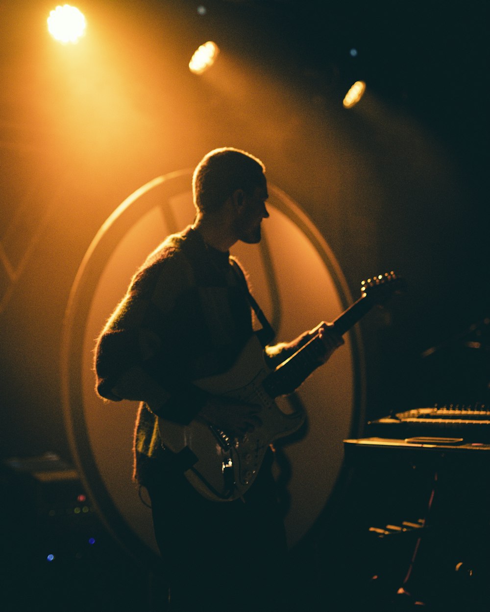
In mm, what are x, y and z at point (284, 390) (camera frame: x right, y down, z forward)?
(144, 308, 2037)

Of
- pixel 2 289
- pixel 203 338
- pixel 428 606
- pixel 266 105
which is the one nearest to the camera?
pixel 203 338

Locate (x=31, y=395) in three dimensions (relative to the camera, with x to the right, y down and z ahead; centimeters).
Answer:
(-122, 51, 321)

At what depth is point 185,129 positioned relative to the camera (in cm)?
356

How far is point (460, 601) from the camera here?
2.27 meters

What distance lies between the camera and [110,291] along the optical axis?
109 inches

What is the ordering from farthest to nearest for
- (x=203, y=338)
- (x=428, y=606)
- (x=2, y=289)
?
(x=2, y=289) → (x=428, y=606) → (x=203, y=338)

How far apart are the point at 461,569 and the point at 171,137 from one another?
280cm

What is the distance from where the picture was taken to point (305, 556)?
3156mm

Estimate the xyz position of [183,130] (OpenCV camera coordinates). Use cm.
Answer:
(-39, -111, 356)

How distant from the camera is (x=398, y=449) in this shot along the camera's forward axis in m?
2.05

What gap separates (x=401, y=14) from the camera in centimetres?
366

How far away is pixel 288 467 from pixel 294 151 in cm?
213

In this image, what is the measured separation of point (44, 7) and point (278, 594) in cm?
299

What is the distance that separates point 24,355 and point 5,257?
56cm

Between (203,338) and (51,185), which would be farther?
(51,185)

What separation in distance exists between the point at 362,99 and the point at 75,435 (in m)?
2.91

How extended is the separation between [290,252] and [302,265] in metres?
0.11

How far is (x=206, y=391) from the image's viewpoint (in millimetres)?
1849

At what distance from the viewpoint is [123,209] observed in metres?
2.86

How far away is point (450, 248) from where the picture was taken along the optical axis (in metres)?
3.90

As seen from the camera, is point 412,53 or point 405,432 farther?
point 412,53
